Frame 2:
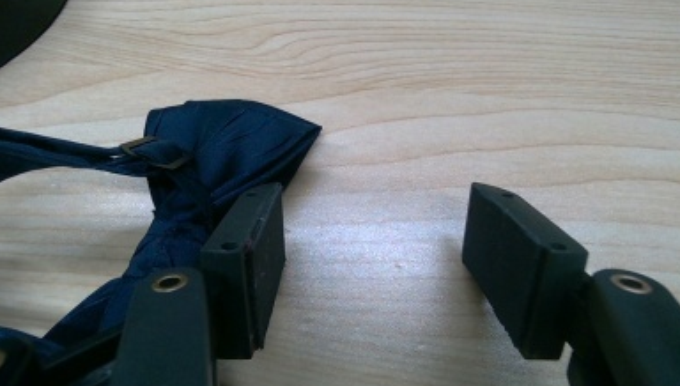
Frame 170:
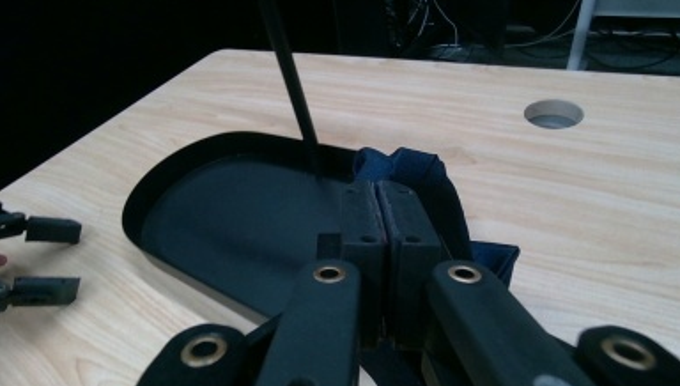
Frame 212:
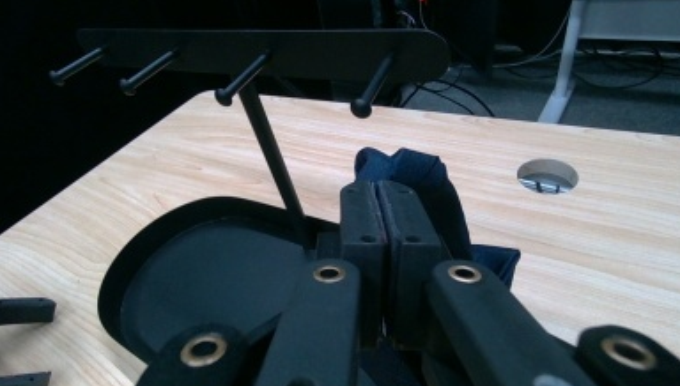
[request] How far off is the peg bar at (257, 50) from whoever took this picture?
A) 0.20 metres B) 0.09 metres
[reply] A
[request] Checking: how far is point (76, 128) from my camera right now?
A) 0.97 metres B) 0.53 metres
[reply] A
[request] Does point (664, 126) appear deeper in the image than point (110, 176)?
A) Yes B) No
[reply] A
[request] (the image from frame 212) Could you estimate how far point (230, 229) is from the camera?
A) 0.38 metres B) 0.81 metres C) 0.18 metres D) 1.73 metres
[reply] A
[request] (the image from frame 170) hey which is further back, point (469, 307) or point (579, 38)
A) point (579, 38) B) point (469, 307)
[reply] A
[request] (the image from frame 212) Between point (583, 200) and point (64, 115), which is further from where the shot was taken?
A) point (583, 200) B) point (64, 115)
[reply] B
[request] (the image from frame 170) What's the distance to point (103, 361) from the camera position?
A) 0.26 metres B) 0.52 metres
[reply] A
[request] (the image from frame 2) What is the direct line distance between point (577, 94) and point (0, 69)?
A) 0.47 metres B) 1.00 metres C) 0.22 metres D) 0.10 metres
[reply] C
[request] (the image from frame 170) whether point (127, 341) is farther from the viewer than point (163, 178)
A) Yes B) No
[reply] B
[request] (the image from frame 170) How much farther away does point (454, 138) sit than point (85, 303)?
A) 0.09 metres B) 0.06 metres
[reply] B
